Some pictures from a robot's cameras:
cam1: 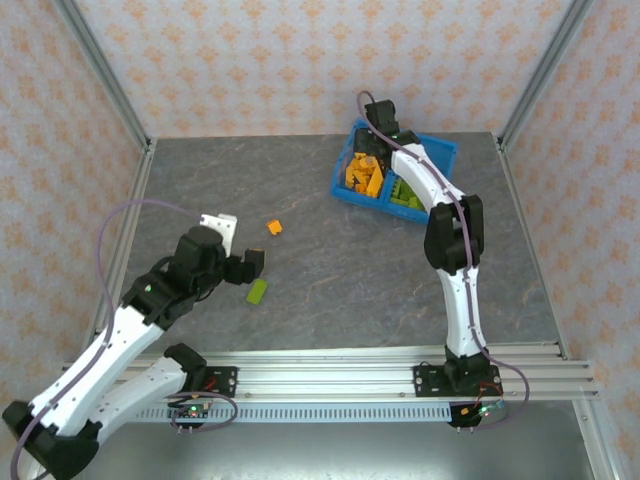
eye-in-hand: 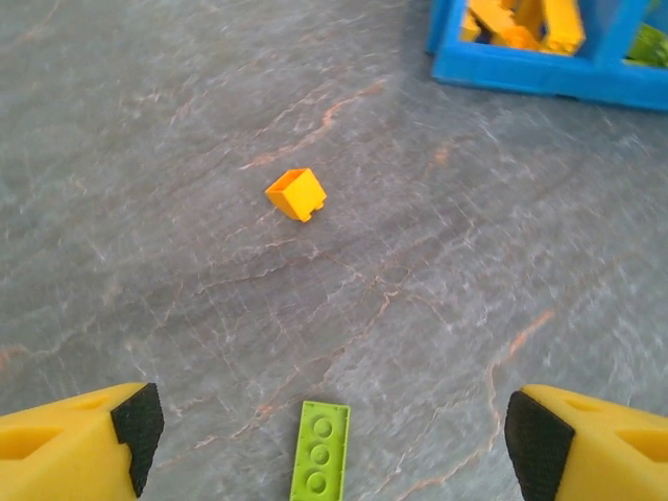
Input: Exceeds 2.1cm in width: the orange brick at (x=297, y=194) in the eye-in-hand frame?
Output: Yes
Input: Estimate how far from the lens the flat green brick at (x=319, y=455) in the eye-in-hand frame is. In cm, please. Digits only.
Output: 26
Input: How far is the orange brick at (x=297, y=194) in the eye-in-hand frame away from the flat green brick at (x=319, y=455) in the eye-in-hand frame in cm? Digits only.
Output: 19
